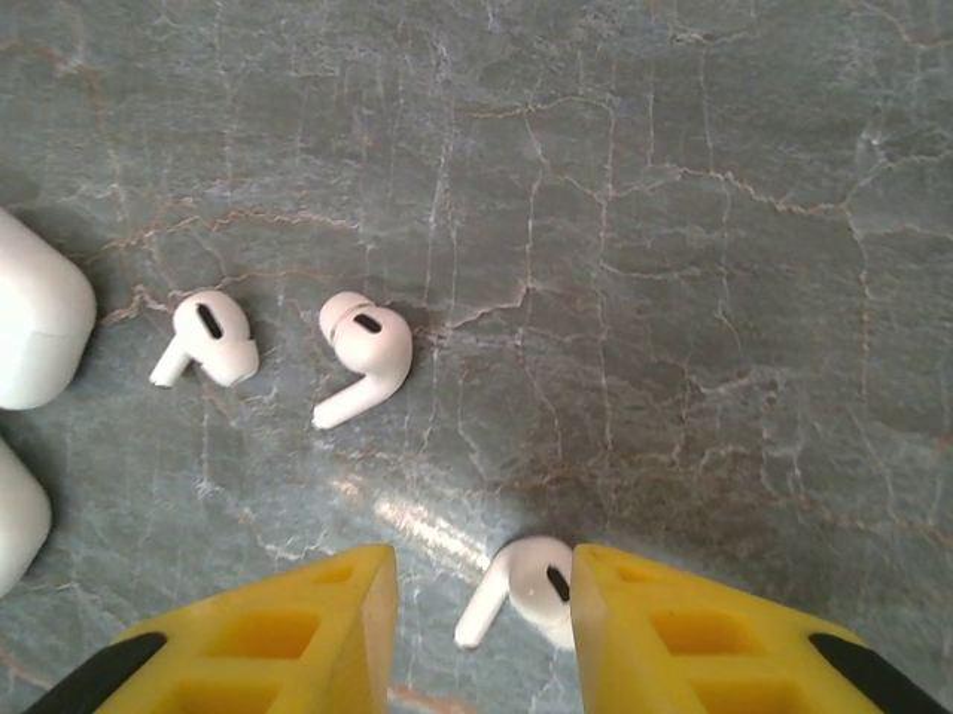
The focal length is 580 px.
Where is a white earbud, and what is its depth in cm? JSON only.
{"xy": [368, 335], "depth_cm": 11.6}
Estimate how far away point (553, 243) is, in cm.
11.6
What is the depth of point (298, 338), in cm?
13.8
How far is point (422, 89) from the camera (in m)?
0.123
